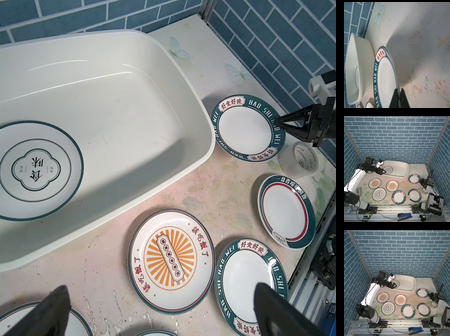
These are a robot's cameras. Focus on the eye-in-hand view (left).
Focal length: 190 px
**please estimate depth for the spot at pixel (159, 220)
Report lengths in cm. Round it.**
It's roughly 38cm from the lens.

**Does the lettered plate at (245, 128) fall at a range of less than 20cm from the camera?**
No.

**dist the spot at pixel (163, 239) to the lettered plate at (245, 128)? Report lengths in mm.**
Best guess: 327mm.

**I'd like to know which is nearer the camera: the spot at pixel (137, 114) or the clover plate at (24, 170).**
Closer: the clover plate at (24, 170)

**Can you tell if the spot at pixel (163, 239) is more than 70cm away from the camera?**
No.

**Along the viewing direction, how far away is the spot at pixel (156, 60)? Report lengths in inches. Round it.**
Its depth is about 18in.

